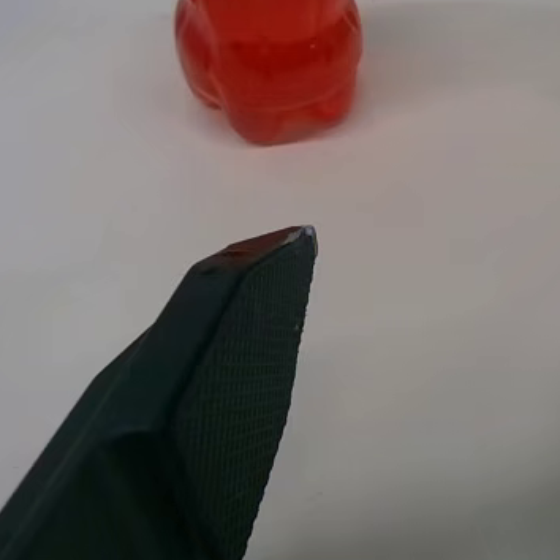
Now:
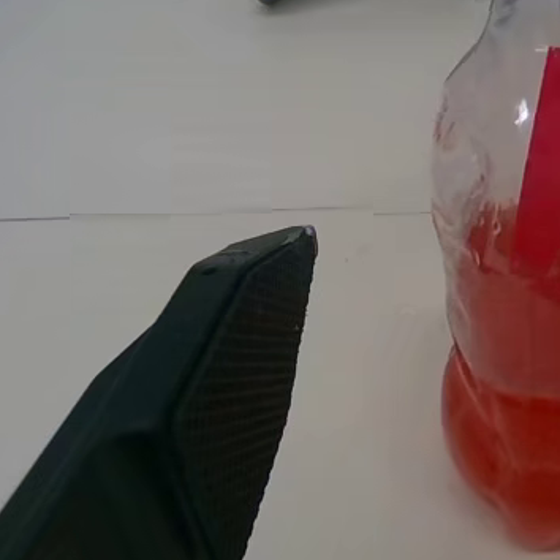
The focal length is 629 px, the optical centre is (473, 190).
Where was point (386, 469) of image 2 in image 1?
[126, 117]
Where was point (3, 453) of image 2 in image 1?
out of view
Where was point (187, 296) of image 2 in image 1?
on the gripper
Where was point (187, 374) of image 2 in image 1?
on the gripper
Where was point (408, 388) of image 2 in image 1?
[148, 66]
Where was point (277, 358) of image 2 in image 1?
on the gripper
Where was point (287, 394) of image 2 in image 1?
on the gripper
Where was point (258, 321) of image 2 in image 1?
on the gripper
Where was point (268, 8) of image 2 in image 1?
out of view
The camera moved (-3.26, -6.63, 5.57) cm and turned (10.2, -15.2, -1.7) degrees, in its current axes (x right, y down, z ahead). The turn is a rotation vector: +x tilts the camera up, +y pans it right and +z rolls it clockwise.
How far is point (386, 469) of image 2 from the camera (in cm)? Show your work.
Same point in image 1: (126, 117)
Lens distortion: small
Corrected for the turn = (126, 117) rotated by (-10.2, 15.2, 1.7) degrees = (322, 225)
Parallax in y = 225 - 469 = -244 px
Pixels from centre = 225 - 190 = 35 px
Depth = (focal length * move down - pixels from centre * move ahead) / parallax = (629 * (-6.63) - 35 * 5.57) / (-244) = (-4170.27 - 194.95) / (-244) = -4365.22 / (-244) = 17.9 cm
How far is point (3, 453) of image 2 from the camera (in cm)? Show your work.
Same point in image 1: out of view, so can't triangulate
Depth by eye ~ 18.6 cm
